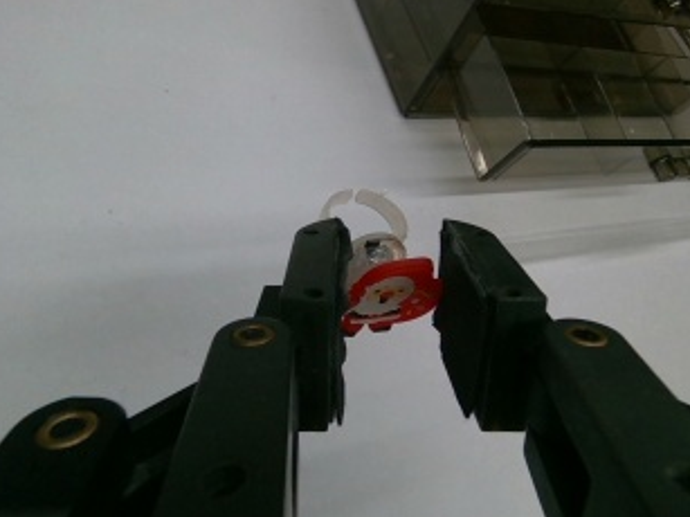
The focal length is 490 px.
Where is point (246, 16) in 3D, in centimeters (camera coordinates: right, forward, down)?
(-5.1, 25.3, -12.5)

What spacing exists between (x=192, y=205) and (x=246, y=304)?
4.7 cm

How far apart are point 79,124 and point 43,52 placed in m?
0.038

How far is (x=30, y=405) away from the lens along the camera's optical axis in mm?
152

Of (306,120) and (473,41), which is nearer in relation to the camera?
(473,41)

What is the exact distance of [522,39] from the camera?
229 mm

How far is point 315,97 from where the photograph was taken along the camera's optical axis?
245 mm

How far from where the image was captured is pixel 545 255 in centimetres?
24.7

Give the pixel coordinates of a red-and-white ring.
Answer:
(387, 293)

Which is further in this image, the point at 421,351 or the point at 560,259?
the point at 560,259

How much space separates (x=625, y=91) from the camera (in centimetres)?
29.6

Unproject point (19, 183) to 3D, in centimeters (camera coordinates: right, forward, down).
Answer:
(-11.8, 17.9, -2.7)

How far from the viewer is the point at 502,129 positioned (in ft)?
0.653

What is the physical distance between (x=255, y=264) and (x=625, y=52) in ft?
0.755

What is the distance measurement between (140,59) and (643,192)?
0.964 feet

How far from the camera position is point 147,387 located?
0.164 meters

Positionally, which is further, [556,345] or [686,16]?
[686,16]

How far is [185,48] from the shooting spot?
0.230m
